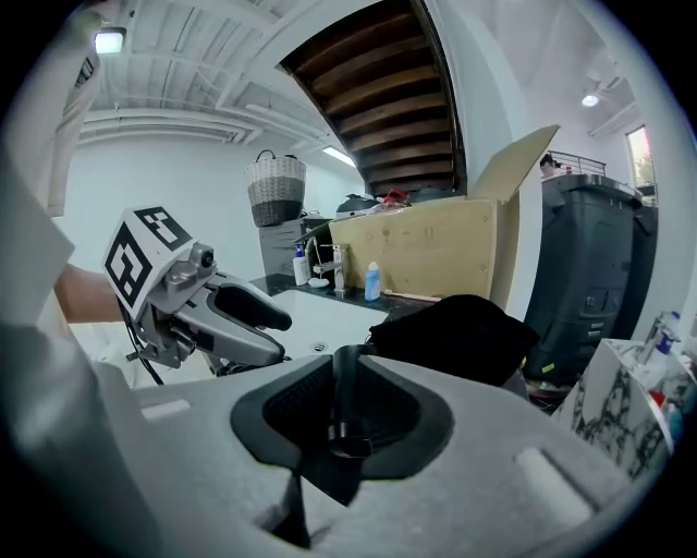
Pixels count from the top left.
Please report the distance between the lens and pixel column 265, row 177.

846 millimeters.

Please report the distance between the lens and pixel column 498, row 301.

539 millimeters.

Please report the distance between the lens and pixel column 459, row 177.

1624 millimeters.

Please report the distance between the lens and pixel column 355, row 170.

3627 millimeters.

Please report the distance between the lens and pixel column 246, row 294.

185 millimeters.

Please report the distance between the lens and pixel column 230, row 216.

1979 millimeters.

